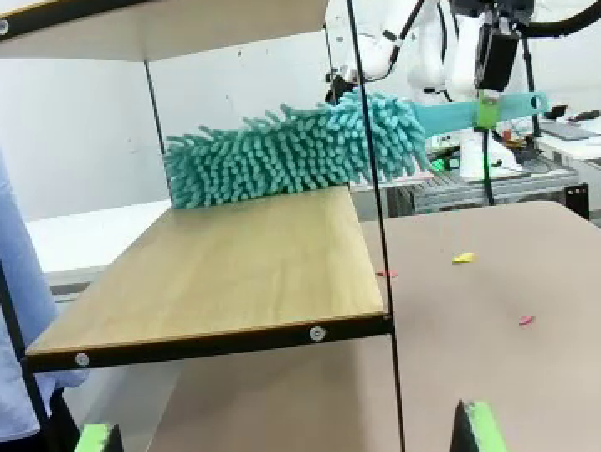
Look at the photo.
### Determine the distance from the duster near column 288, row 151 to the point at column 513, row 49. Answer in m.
0.255 m or so.

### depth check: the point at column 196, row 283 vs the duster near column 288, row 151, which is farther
The duster near column 288, row 151 is the farther one.

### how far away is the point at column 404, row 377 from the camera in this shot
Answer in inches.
That's 21.6 in.

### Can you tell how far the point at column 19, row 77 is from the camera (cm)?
Maybe 217.4 cm.

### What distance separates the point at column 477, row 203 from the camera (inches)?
Approximately 76.7 in.

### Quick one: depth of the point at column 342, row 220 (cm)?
I'd estimate 48.8 cm.

